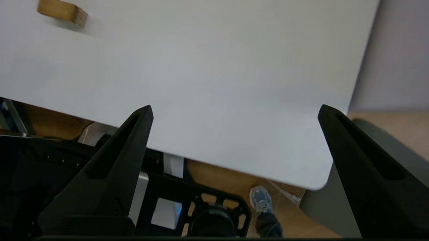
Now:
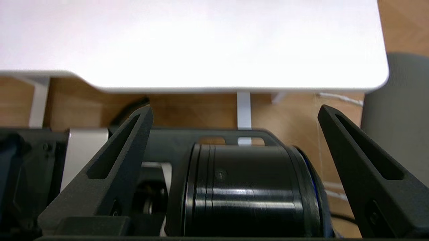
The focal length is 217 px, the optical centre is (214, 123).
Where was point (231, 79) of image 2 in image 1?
[226, 163]
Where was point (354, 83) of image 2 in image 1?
[300, 185]
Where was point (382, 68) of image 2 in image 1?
[321, 179]
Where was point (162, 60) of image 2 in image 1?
[186, 139]
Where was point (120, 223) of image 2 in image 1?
on the gripper
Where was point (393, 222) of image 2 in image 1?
on the gripper
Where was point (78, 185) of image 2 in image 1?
on the gripper
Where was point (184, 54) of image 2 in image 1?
[200, 138]
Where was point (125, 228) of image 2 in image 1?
on the gripper
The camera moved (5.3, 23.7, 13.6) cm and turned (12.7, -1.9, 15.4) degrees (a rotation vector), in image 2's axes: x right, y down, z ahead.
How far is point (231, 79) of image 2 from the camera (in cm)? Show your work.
Same point in image 1: (226, 163)
Lens distortion: small
Corrected for the turn = (226, 163) rotated by (-12.7, 1.9, -15.4) degrees = (252, 209)
Shift in y = 209 - 79 = 130 px
Pixels from centre = 209 - 123 = 86 px
Depth = (focal length * move down - pixels from centre * move ahead) / shift = (217 * 23.7 - 86 * 13.6) / 130 = (5142.9 - 1169.6) / 130 = 3973.3 / 130 = 30.6 cm
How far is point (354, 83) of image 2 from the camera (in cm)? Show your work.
Same point in image 1: (300, 185)
Lens distortion: small
Corrected for the turn = (300, 185) rotated by (-12.7, 1.9, -15.4) degrees = (337, 212)
Shift in y = 212 - 83 = 129 px
Pixels from centre = 212 - 123 = 89 px
Depth = (focal length * move down - pixels from centre * move ahead) / shift = (217 * 23.7 - 89 * 13.6) / 129 = (5142.9 - 1210.4) / 129 = 3932.5 / 129 = 30.5 cm
